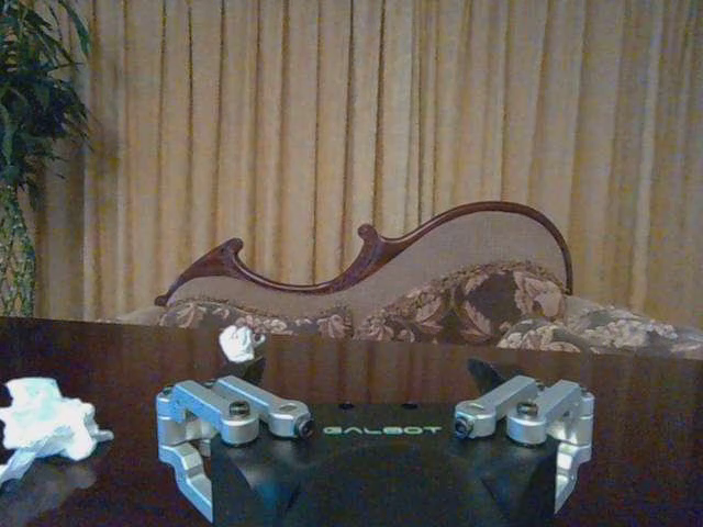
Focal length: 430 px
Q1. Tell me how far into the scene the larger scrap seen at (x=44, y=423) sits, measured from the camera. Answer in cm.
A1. 27.5 cm.

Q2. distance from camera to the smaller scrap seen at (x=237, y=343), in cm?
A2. 46.9 cm.

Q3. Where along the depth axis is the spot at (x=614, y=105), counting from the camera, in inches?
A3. 83.3 in.

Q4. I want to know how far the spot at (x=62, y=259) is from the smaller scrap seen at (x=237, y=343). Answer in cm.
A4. 252.5 cm.

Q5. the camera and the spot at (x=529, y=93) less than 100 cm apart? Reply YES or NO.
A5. NO.

